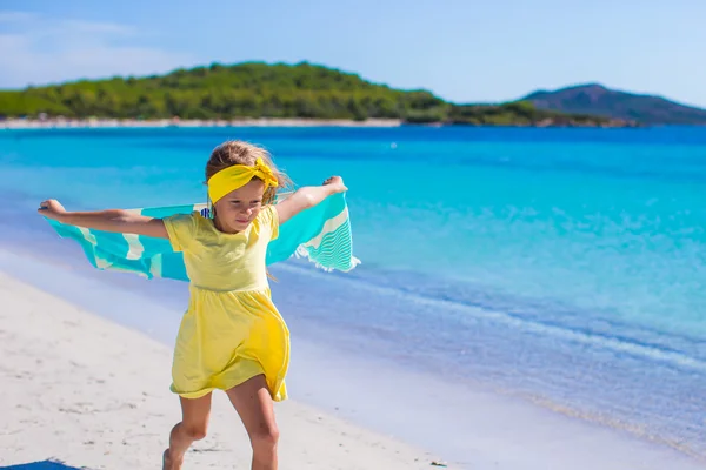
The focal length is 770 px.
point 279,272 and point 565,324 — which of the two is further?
point 279,272

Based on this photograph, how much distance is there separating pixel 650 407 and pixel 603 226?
1140 cm

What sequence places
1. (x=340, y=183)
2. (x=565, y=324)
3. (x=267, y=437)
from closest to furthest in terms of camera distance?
1. (x=267, y=437)
2. (x=340, y=183)
3. (x=565, y=324)

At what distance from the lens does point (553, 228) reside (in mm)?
15492

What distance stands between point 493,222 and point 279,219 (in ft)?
43.9

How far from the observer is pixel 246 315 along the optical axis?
2.94 meters

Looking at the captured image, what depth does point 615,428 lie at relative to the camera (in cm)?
486

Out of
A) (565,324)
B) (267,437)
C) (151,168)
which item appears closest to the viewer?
(267,437)

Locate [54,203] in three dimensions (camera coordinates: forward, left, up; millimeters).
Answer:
(3000, 1164, 122)

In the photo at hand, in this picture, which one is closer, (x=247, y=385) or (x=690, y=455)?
(x=247, y=385)

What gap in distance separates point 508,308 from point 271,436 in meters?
5.85

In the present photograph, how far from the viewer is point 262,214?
3.18m

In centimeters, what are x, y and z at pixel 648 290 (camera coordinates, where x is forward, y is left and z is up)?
(945, -364, -69)

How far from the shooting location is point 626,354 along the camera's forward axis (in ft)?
21.7

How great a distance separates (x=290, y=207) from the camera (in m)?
3.41

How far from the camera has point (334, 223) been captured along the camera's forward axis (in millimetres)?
4105

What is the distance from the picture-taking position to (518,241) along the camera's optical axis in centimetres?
1356

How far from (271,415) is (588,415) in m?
2.97

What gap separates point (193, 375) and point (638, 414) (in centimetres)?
338

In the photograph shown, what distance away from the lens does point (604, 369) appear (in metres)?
6.12

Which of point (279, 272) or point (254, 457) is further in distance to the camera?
point (279, 272)

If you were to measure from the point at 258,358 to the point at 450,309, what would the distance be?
5.30 m

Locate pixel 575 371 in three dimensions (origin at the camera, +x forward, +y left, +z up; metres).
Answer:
(6.04, -1.75, -1.08)
